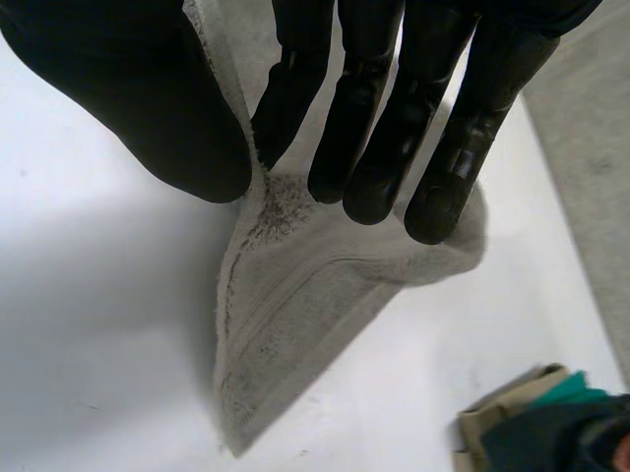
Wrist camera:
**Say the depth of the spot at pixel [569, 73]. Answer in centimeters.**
62.3 cm.

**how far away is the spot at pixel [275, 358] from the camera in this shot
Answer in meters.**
0.246 m.

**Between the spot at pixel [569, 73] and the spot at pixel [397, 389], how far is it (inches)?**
23.8 in.

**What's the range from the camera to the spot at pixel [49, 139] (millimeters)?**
219 mm.

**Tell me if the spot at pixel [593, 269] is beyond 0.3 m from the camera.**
Yes.

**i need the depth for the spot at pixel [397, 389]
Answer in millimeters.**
321 mm.

